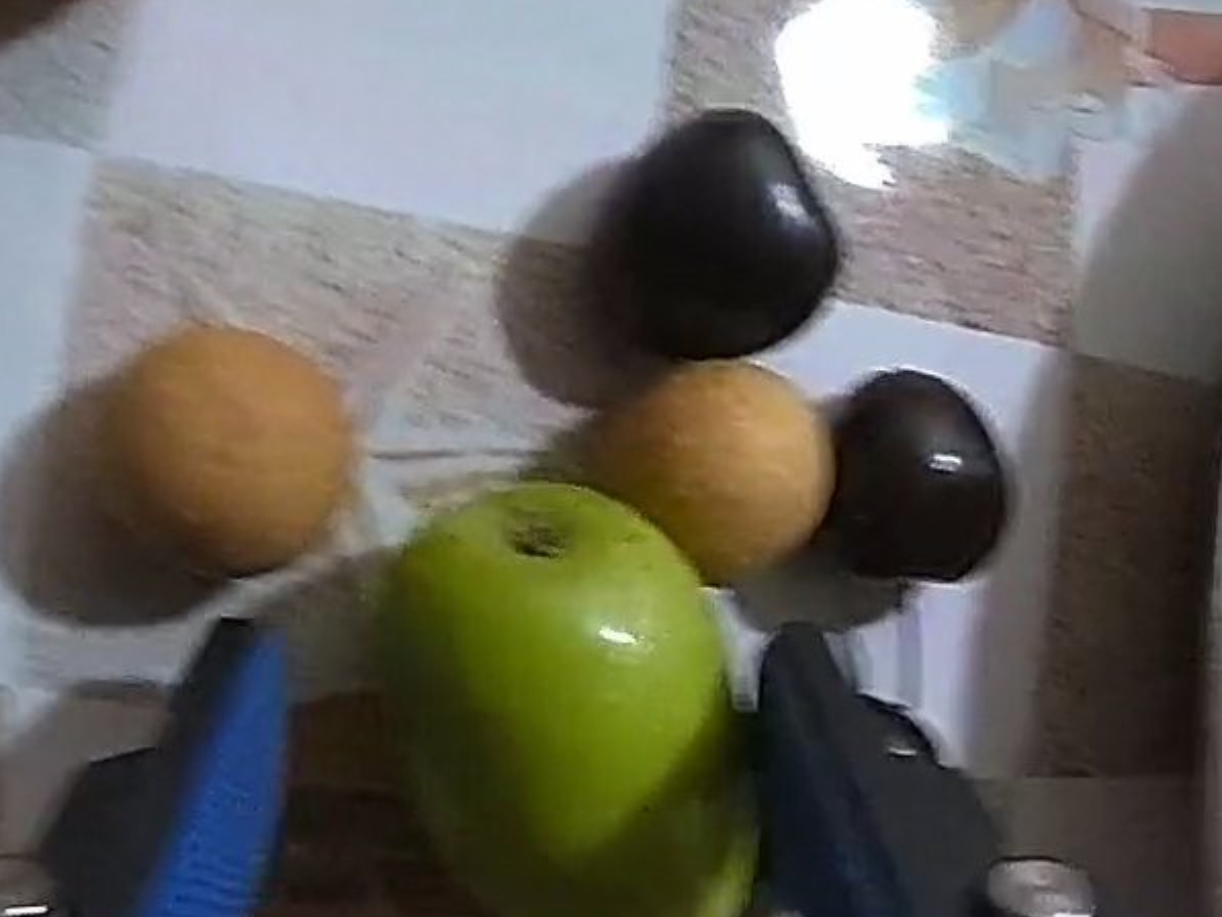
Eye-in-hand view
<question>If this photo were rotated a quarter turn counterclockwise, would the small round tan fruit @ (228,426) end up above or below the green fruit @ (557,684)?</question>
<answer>below</answer>
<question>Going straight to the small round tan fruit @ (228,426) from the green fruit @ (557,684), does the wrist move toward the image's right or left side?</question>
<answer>left</answer>
